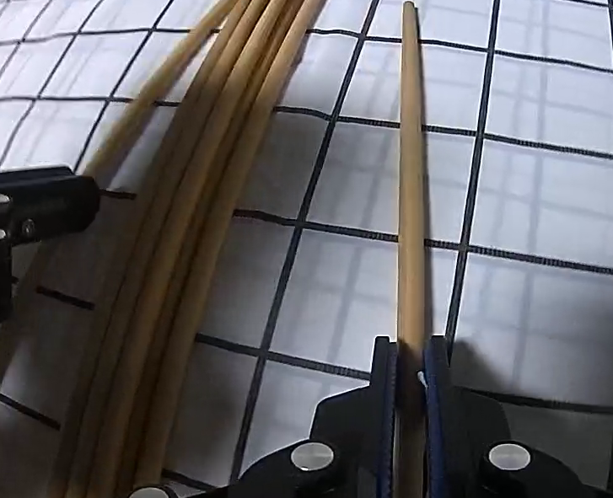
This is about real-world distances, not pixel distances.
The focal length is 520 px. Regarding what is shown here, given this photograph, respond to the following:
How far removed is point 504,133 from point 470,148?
0.01 meters

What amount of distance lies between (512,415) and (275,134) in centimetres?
11.0

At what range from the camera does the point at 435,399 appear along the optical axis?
0.09 metres

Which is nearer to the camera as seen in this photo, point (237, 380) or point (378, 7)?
point (237, 380)

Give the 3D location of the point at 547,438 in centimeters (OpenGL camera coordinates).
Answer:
(5.7, -4.7, -11.0)

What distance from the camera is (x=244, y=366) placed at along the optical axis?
13.5cm

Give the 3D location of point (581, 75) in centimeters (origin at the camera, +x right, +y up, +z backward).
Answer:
(9.1, 6.0, -15.1)

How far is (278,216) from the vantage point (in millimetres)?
151

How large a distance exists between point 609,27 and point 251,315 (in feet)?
0.54

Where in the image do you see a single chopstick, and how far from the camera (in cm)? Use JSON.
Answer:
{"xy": [411, 168], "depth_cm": 14.7}

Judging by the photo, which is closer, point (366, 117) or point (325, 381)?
point (325, 381)

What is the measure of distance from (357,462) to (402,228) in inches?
2.94

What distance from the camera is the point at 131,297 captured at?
14.8 centimetres

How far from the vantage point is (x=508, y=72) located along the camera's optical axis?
15.7 cm

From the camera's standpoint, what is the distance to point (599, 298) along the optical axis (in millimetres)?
121

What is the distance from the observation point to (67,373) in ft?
0.47

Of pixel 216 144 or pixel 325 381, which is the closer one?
pixel 325 381

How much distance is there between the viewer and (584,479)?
10.3 cm
